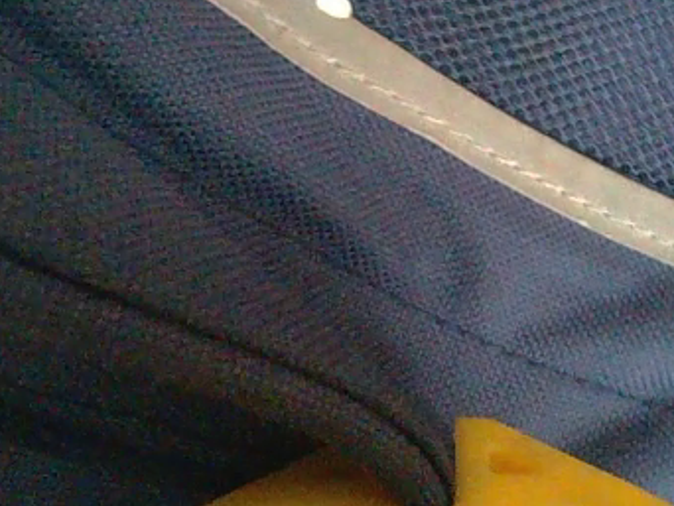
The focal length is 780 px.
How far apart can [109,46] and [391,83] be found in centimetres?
3.1

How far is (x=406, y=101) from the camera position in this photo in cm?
9.1

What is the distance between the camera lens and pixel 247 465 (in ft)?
0.31

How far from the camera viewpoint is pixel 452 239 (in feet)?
0.32

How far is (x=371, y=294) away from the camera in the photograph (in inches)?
3.71

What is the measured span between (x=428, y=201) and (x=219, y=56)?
1.20 inches

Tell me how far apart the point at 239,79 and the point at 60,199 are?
0.02m

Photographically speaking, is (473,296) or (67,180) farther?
(473,296)

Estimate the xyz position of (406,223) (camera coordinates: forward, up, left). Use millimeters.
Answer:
(95, 4, -9)

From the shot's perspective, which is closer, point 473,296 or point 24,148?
point 24,148

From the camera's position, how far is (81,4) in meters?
0.08

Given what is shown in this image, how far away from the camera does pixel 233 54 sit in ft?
0.28

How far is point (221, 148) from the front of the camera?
84 mm

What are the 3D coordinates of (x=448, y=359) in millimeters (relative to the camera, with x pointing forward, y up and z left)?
(99, -13, -14)

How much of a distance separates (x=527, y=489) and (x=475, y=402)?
26 millimetres

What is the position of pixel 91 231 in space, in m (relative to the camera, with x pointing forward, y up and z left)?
(0.078, 0.002, 0.024)

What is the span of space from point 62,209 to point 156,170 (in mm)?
11

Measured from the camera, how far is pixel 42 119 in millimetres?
79

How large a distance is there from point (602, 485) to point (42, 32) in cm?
7.1

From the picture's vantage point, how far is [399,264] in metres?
0.10
